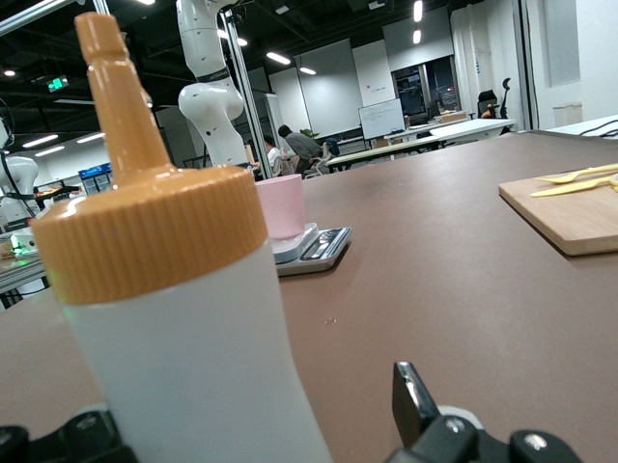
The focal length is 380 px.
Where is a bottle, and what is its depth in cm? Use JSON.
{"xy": [159, 264], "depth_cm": 7.6}
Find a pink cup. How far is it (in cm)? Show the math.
Location: (282, 198)
Opposite edges: (278, 178), (289, 236)
Span in the image = √((289 - 278)² + (236 - 178)²) = 59 px
True span ≈ 8.8 cm
Depth = focal length · true span / span in the image = 380 · 8.8 / 59 = 56.7 cm
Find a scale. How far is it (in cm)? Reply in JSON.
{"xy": [307, 253], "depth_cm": 50.2}
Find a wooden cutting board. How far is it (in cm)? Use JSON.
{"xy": [577, 222], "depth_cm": 39.5}
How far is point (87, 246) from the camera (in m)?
0.073
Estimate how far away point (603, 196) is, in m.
0.459
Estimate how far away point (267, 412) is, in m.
0.095
